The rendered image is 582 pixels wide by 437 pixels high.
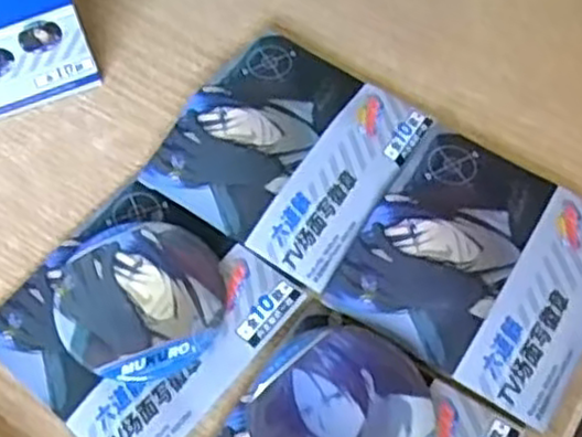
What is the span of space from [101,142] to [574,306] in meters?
0.185

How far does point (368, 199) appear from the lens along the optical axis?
0.286m

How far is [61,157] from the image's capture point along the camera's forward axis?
30.8cm

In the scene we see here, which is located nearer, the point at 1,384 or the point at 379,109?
the point at 1,384

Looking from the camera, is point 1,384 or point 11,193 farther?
point 11,193

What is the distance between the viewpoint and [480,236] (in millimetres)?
273

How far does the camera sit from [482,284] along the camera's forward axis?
265 mm

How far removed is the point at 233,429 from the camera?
24.9 centimetres

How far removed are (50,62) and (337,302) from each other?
0.466 feet

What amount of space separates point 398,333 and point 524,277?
47 millimetres

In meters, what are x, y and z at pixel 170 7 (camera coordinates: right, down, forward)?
(-0.053, -0.092, 0.344)

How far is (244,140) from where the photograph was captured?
11.58 inches

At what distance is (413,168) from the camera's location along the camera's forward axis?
288mm

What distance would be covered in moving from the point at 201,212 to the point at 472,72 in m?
0.126

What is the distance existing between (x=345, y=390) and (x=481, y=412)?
1.78 inches

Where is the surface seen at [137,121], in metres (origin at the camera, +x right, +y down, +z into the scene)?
(-0.061, -0.039, 0.314)

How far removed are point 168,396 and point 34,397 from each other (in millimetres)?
44

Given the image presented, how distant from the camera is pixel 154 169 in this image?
29.4 cm

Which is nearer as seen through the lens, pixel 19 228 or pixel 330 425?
pixel 330 425

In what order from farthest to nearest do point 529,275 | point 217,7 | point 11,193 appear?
1. point 217,7
2. point 11,193
3. point 529,275

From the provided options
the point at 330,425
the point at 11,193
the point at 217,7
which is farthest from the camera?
the point at 217,7

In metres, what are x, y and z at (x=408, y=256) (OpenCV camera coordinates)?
(0.040, 0.013, 0.271)

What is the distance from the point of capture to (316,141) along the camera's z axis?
0.964ft
